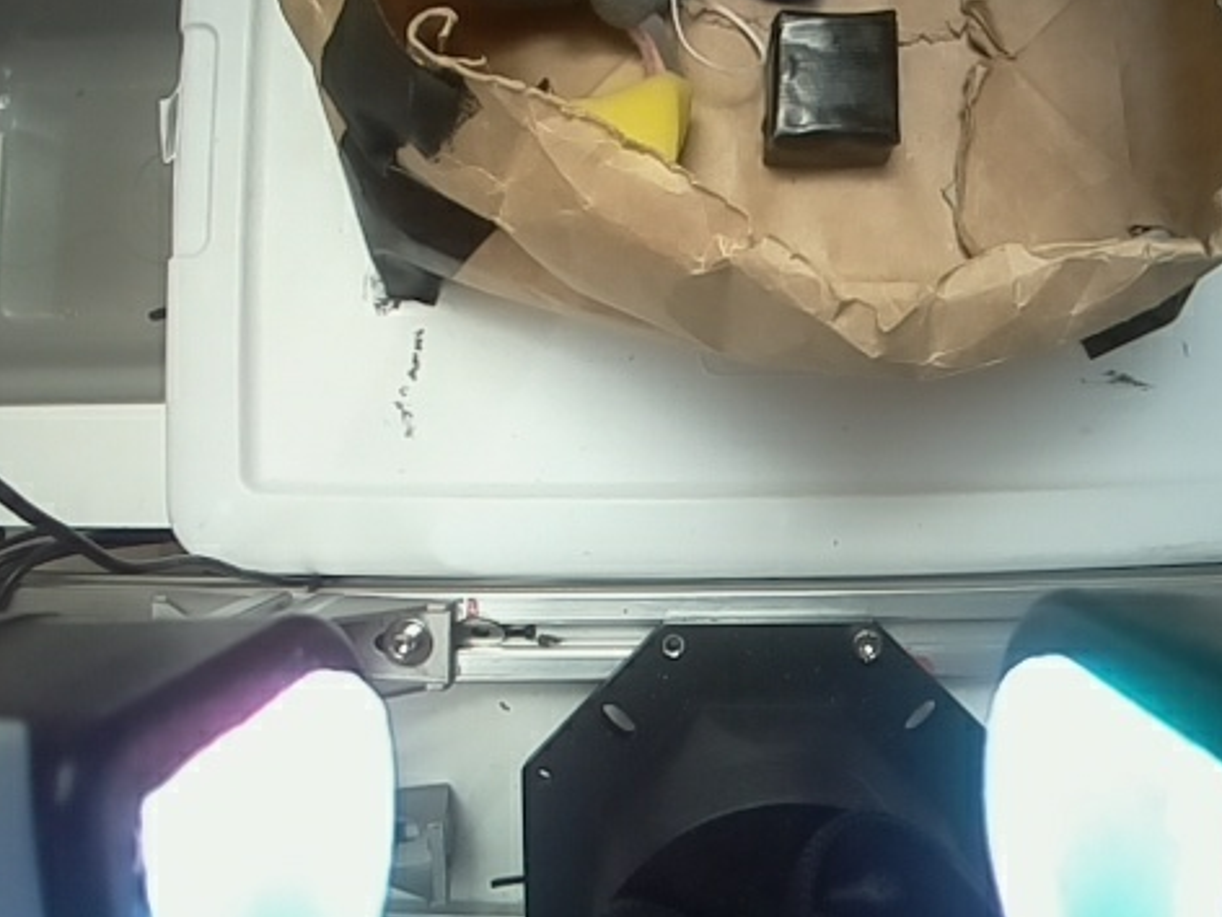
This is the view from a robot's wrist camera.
Query: Verify: width of the black box @ (x=829, y=81) > 0.7 inches?
(a) No
(b) Yes
Result: b
Query: Which lies at a shorter distance from the camera: the sink @ (x=27, y=177) or the black box @ (x=829, y=81)?
(a) the black box
(b) the sink
Result: a
Query: What depth does the camera see the white tabletop @ (x=752, y=449) at?
(a) 24 inches
(b) 53 inches
(c) 5 inches
(d) 11 inches
Result: d
